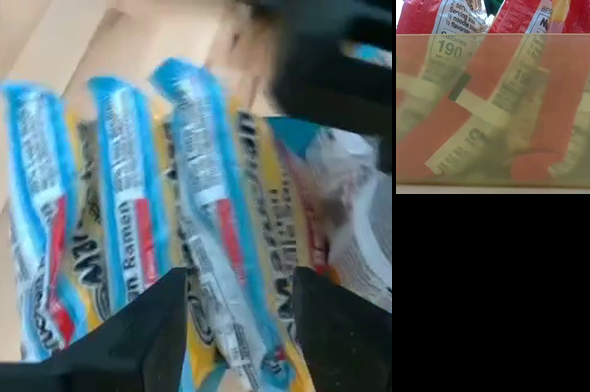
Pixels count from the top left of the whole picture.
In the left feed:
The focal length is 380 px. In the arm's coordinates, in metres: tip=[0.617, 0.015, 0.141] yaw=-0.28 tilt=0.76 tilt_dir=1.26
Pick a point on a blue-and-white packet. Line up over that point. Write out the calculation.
Blue-and-white packet: at (389, 219)
Where the gripper would land: (218, 332)
Error right in the image ≈ 0.057 m
Error up in the image ≈ 0.028 m
Image right, in the arm's axes = (cos(yaw), sin(yaw)) = (cos(-0.28), sin(-0.28)) = (0.961, -0.276)
Image up, in the arm's axes = (-sin(yaw), cos(yaw)) = (0.276, 0.961)
Move = error right * image right + error up * image up = 0.057 * (0.961, -0.276) + 0.028 * (0.276, 0.961) = (0.063, 0.011) m
New position = tip + move = (0.617, 0.015) + (0.063, 0.011) = (0.680, 0.026) m
Distance to move = sqrt(0.063^2 + 0.011^2) = 0.064 m
Already lined up (within 0.02 m)? 0.064 >= 0.02, so no
